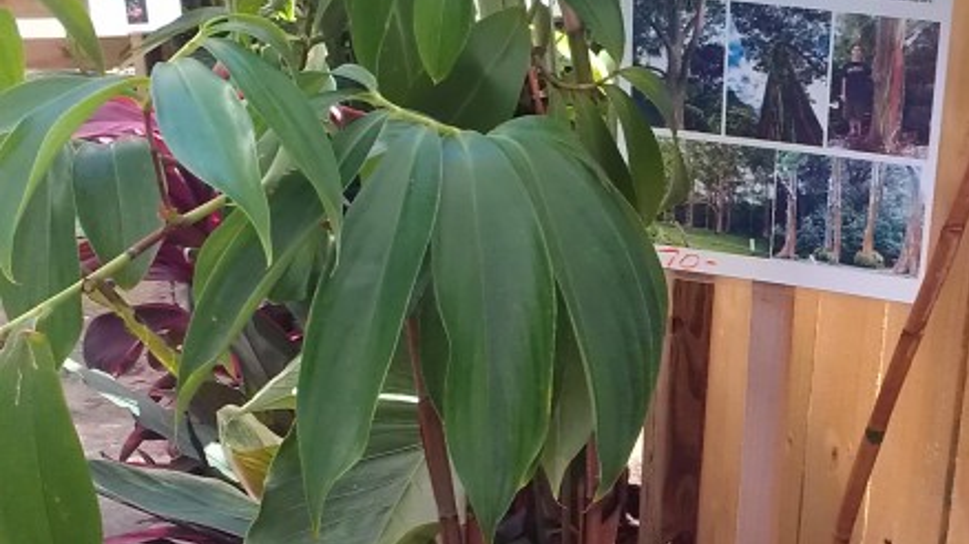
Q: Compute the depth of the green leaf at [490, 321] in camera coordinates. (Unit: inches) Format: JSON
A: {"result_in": 34.5}
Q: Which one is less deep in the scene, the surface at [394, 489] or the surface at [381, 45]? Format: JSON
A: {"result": "surface at [381, 45]"}
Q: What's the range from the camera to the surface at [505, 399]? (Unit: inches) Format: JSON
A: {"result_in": 34.9}
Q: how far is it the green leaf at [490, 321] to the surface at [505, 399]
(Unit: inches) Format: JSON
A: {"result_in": 1.5}
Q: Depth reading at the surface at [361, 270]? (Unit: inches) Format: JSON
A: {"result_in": 33.8}
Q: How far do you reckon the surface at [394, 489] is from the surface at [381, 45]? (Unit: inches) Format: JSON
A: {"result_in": 15.8}
